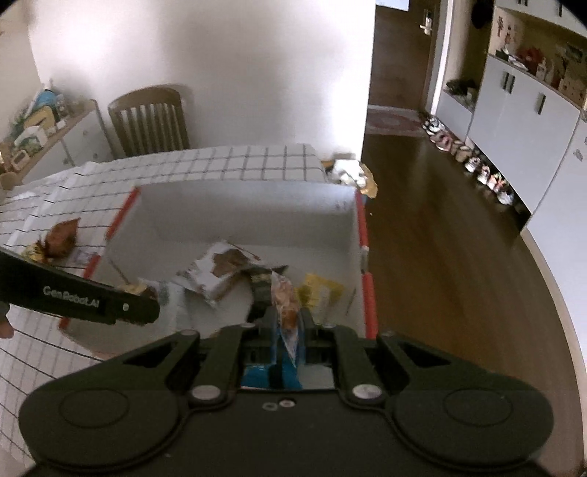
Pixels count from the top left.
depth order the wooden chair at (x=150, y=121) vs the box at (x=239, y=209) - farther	The wooden chair
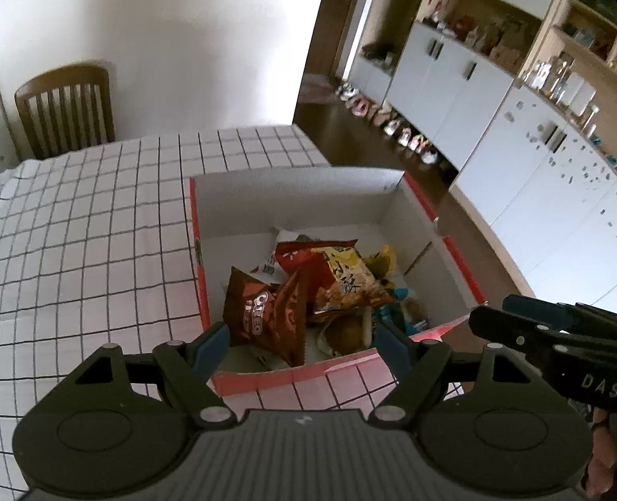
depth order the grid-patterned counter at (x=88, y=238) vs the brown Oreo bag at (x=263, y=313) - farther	The grid-patterned counter
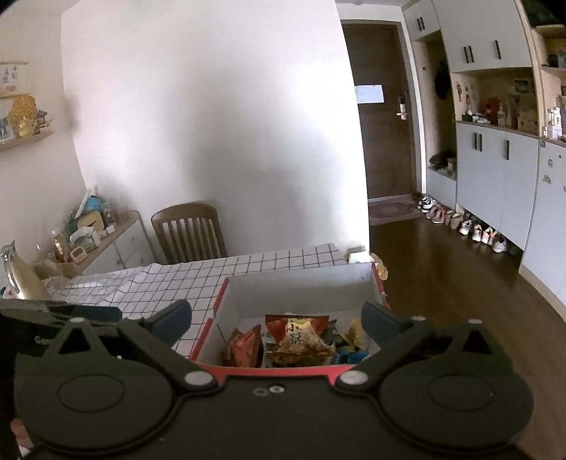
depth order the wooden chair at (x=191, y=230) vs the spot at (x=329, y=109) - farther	The wooden chair at (x=191, y=230)
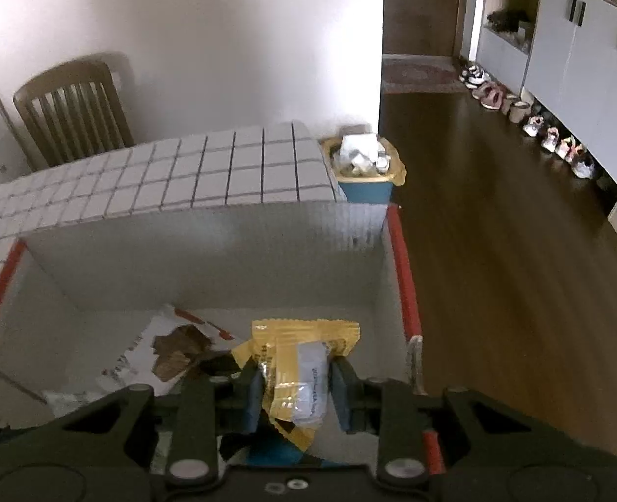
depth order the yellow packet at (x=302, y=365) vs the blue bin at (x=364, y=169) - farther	The blue bin
